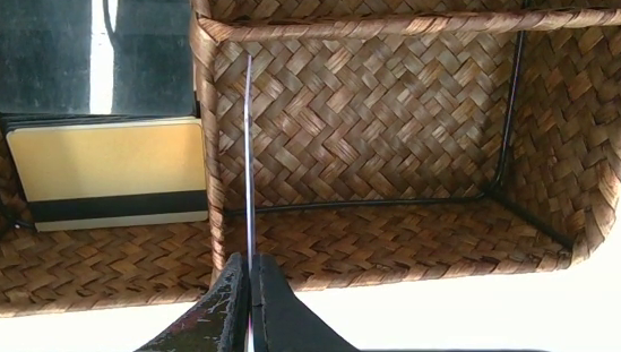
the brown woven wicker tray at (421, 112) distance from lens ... 25 cm.
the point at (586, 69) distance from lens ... 21 cm.
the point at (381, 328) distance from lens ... 30 cm.
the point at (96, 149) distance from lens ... 21 cm.
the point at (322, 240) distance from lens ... 23 cm.
